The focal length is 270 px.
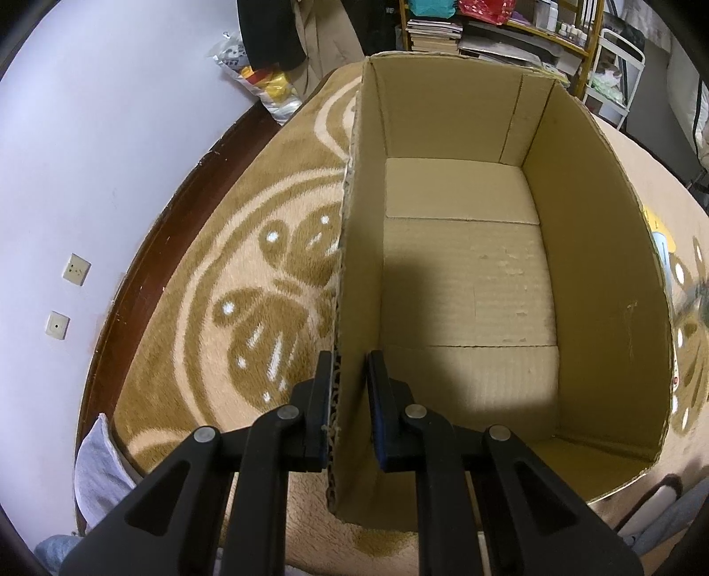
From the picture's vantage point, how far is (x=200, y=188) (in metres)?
0.893

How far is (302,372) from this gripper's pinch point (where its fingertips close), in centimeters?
7.8

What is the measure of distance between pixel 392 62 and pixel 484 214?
135mm

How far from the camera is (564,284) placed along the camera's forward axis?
15.1cm

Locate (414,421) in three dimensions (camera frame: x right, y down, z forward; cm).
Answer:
(1.9, 3.9, 7.2)

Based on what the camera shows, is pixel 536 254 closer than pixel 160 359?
Yes

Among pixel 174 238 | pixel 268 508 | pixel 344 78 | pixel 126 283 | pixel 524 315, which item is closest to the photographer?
pixel 268 508

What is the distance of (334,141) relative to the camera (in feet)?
0.912

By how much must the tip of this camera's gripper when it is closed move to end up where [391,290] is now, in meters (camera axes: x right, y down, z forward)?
(0.028, -0.034, 0.057)

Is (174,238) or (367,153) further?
(174,238)

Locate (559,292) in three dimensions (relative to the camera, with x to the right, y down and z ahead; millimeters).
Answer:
(151, 2, 157)

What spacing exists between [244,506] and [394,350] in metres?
0.143

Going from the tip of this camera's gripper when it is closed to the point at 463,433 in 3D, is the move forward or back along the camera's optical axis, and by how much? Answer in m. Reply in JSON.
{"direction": "back", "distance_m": 0.061}

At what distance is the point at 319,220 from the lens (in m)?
0.240

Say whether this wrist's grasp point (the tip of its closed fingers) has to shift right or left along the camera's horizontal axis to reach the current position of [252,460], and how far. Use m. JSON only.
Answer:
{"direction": "left", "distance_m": 0.024}

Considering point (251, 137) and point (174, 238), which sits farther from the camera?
point (251, 137)

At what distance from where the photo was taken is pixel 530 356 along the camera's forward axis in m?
0.155

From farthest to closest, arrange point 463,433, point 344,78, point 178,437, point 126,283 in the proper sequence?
point 126,283
point 344,78
point 178,437
point 463,433

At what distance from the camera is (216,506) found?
1.88 inches

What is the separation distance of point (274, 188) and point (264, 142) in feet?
3.153

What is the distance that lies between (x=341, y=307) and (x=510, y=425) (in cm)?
14.8

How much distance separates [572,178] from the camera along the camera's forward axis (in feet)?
0.428

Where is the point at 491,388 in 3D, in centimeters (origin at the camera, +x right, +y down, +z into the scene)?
(9.2, 6.5, 15.4)

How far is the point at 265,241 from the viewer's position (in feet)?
0.797

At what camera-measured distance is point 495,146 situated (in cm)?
19.0

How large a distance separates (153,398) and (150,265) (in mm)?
834

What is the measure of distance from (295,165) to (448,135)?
0.538 ft
